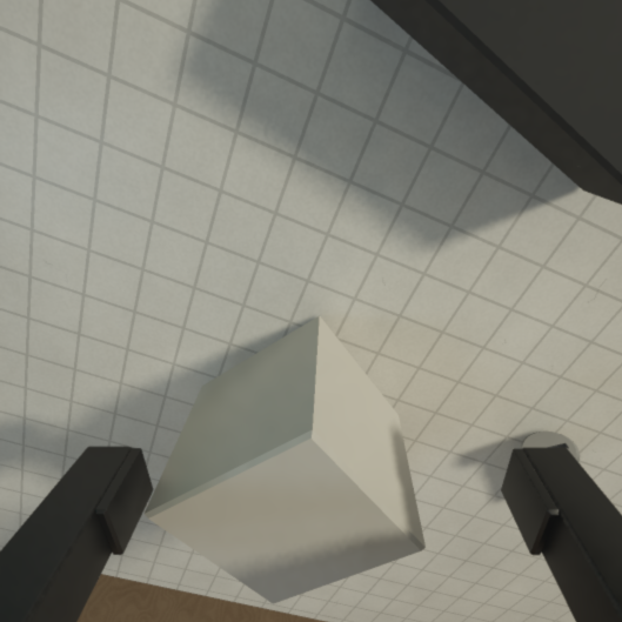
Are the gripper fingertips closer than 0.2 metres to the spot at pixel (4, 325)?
yes

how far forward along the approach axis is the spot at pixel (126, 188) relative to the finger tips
0.028 metres

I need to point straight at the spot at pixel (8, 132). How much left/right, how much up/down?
left 0.065 metres, then up 0.065 metres

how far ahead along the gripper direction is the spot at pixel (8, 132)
0.028 metres

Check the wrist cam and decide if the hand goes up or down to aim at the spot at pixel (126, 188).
up

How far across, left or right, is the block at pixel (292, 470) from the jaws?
left 0.006 metres

